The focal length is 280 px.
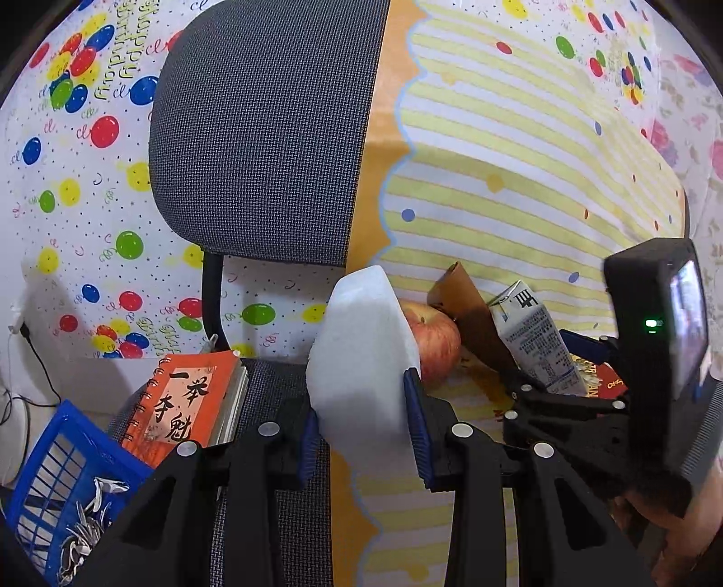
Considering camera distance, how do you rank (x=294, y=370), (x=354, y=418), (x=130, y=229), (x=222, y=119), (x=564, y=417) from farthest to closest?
(x=130, y=229), (x=294, y=370), (x=222, y=119), (x=564, y=417), (x=354, y=418)

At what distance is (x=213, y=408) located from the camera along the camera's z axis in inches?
5.77

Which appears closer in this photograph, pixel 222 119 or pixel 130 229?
pixel 222 119

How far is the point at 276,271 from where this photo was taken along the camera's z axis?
14.66 inches

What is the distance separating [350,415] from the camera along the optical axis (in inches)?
3.61

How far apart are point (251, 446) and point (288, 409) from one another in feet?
0.08

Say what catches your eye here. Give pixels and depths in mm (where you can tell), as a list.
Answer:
- grey mesh chair (267, 131)
- orange notebook (190, 402): 150 mm

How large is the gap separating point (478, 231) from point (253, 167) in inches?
6.94

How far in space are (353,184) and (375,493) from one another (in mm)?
209

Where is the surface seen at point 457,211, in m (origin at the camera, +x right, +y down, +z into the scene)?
(0.070, -0.072, 0.193)

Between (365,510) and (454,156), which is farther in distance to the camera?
(454,156)

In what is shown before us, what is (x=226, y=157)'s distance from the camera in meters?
0.16

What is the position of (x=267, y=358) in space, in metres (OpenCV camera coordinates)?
(-0.172, 0.091, 0.474)

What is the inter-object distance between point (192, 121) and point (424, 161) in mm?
179

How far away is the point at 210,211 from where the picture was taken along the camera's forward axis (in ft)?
0.60

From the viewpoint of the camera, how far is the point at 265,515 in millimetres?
44

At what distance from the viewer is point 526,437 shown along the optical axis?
12.0cm

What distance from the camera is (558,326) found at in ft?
0.93
